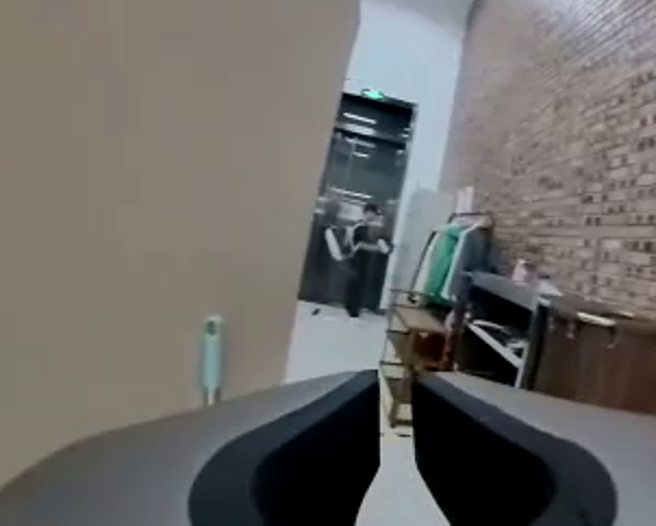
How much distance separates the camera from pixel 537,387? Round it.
About 1.09 meters
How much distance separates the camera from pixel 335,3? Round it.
About 0.65 meters
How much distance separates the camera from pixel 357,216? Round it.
About 5.63 meters
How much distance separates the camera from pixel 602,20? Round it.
About 1.27 meters
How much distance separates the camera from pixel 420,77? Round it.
About 4.99 meters
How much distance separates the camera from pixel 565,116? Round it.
About 1.73 meters
